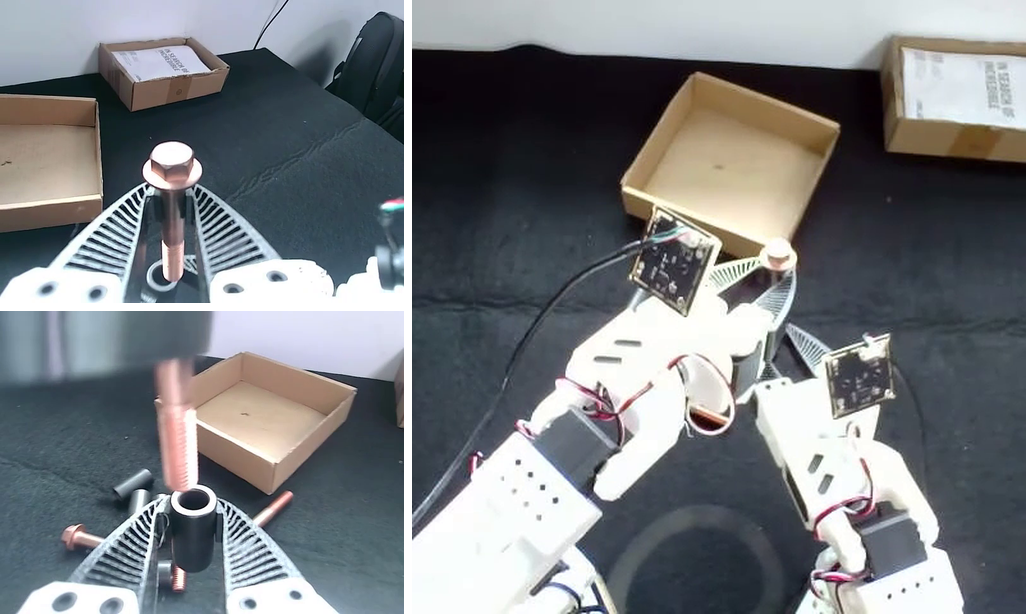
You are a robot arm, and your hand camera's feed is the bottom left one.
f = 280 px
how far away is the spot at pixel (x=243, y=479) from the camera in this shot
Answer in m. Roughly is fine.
Around 0.27 m.

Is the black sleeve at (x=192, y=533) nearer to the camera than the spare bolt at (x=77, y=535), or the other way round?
It looks like the black sleeve is nearer.

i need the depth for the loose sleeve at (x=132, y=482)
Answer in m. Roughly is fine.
Maybe 0.26 m.

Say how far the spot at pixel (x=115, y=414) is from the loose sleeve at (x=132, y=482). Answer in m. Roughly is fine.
About 0.15 m.

